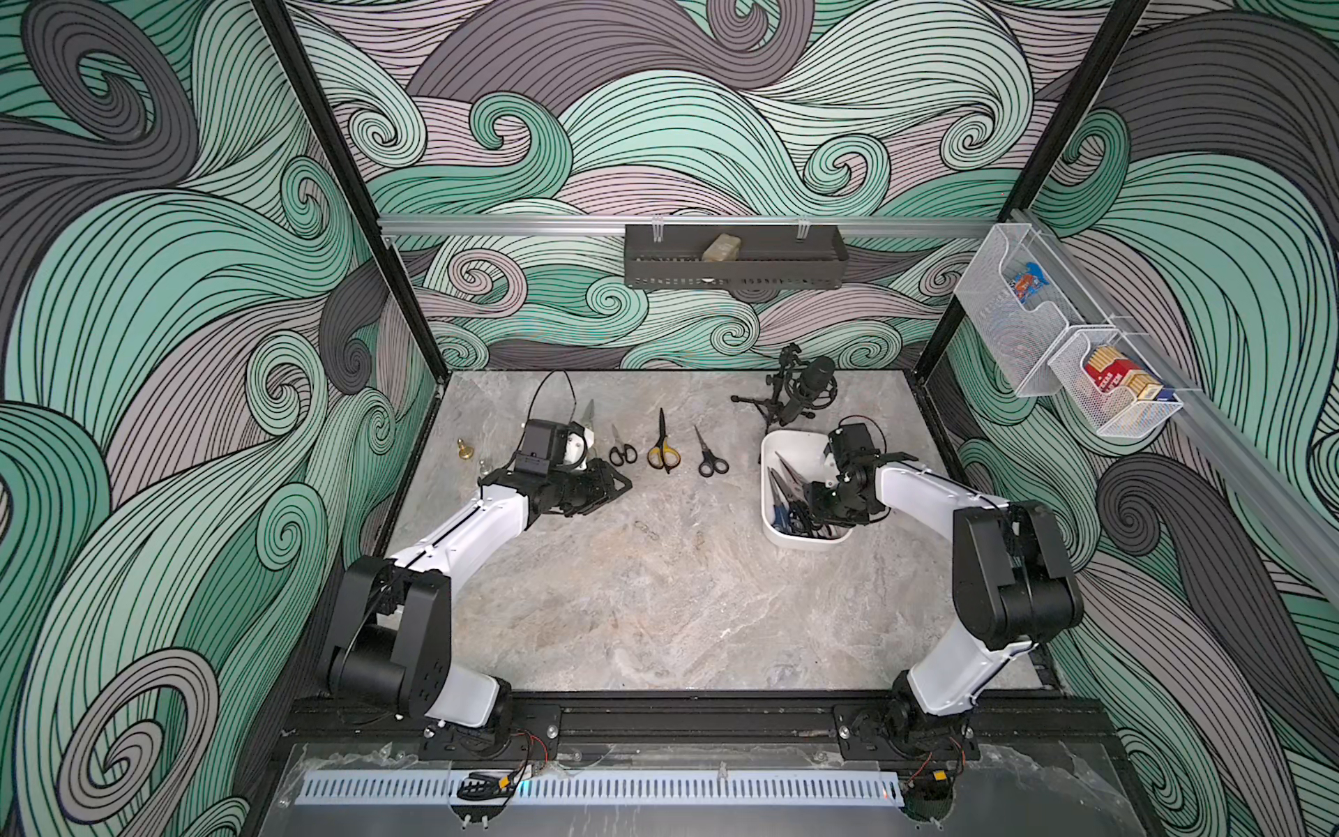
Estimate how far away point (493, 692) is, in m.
0.643
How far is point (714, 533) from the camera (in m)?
0.968
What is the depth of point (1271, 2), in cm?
56.5
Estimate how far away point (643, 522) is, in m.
0.979
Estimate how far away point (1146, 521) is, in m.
0.708
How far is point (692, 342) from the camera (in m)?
1.218
